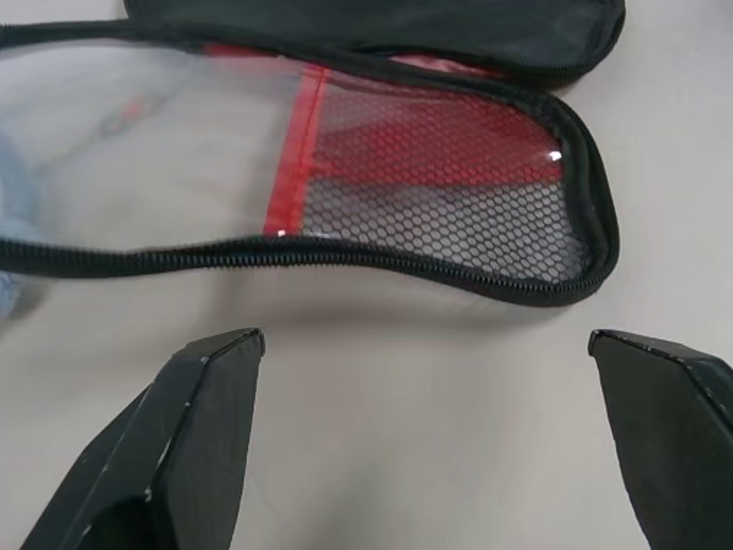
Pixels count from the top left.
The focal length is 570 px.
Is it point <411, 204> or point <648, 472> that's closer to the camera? point <648, 472>
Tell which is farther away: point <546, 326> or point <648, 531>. point <546, 326>
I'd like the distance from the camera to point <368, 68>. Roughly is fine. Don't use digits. two hundred fifty-six millimetres
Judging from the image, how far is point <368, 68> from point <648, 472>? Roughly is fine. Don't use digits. two hundred seventeen millimetres
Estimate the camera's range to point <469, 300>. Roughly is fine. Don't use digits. one hundred ninety-eight millimetres
